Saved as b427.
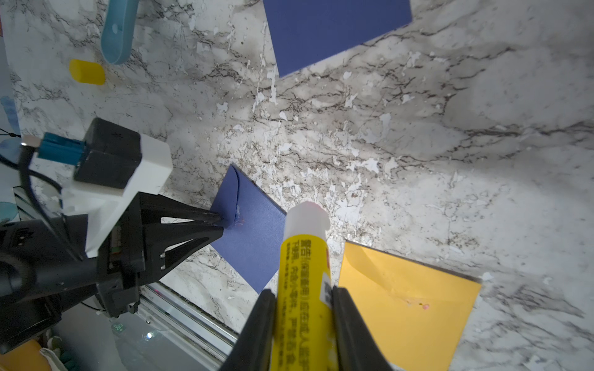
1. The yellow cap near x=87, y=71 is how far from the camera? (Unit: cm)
about 26.6 cm
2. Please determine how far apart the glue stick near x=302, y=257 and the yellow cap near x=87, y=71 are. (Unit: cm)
about 36.6 cm
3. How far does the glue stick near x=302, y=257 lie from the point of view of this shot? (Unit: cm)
about 8.4 cm
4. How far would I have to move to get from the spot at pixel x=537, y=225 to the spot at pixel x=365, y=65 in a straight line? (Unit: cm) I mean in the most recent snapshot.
about 16.5 cm
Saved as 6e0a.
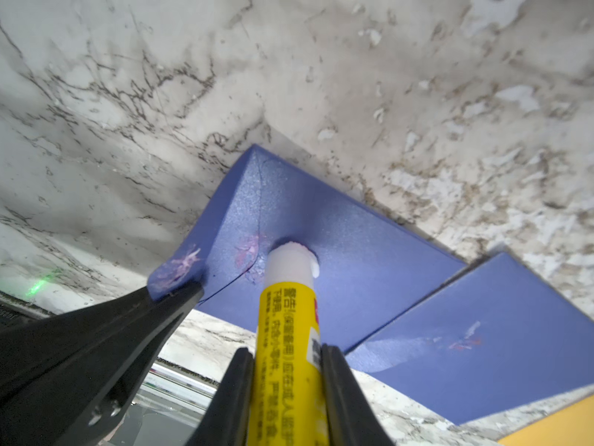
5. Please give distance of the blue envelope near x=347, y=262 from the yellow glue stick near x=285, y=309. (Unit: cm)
about 5.2 cm
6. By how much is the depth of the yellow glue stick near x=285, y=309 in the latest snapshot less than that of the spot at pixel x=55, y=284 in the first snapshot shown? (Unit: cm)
6.5 cm
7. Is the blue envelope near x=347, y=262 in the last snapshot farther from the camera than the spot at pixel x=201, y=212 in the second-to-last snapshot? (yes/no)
no
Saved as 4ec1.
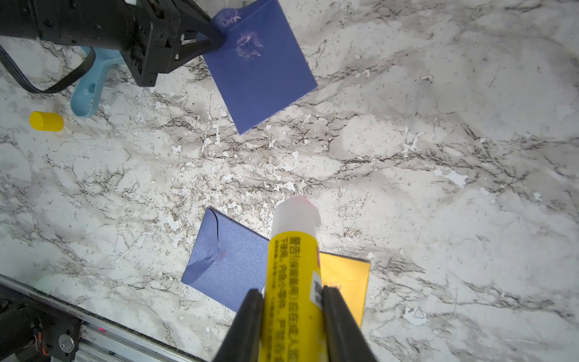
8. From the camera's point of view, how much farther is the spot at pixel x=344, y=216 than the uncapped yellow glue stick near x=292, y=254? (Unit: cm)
about 17.9 cm
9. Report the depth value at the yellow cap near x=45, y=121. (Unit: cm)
about 31.0 cm
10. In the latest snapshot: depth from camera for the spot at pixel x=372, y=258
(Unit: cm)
about 26.1 cm
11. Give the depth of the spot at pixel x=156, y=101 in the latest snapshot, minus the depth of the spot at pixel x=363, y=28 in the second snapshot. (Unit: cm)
21.0 cm
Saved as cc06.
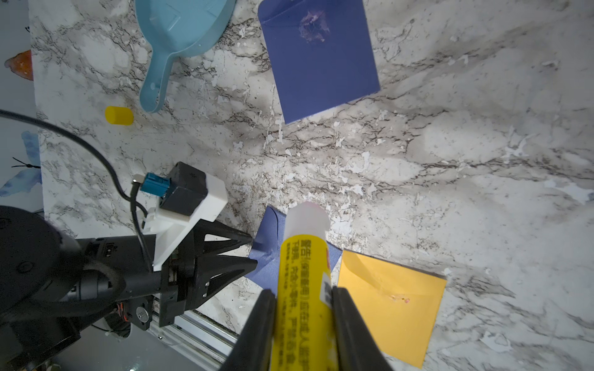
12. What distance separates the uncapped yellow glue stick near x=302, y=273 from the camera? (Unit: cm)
about 7.8 cm
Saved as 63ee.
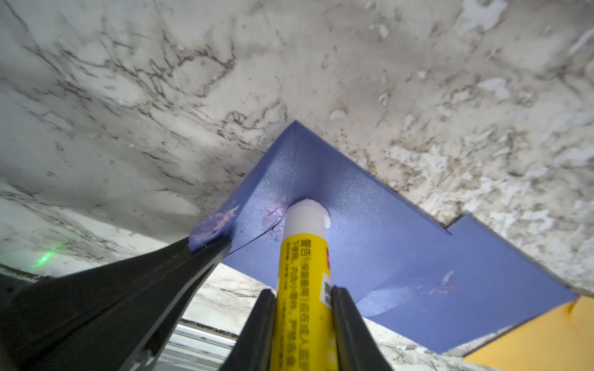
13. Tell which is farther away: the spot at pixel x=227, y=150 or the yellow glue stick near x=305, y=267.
the spot at pixel x=227, y=150
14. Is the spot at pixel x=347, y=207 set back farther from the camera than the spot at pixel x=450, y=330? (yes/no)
no
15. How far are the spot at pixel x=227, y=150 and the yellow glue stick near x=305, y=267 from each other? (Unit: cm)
about 6.9 cm
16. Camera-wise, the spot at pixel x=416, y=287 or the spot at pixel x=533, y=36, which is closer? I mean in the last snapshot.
the spot at pixel x=533, y=36
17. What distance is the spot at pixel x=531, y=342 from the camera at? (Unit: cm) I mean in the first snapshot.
about 16.4 cm
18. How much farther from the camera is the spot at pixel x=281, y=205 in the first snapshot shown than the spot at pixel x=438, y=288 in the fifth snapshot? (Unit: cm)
7.2 cm
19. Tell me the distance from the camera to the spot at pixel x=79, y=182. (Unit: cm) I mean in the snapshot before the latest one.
about 40.4 cm
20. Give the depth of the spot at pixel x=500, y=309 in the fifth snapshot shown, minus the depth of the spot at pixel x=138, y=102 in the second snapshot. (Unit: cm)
4.8 cm
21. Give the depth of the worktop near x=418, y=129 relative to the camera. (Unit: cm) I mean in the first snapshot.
about 16.2 cm
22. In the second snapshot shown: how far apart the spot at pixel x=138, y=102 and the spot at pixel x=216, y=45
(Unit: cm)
about 4.5 cm
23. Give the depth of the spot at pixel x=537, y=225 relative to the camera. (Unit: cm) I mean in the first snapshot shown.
about 14.8 cm
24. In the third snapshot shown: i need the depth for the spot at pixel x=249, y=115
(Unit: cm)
about 27.2 cm
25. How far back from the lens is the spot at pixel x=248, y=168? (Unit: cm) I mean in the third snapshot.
about 27.9 cm
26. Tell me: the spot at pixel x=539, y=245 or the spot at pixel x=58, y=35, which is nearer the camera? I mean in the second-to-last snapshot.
the spot at pixel x=539, y=245
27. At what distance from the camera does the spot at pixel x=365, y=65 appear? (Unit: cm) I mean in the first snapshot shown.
about 16.6 cm
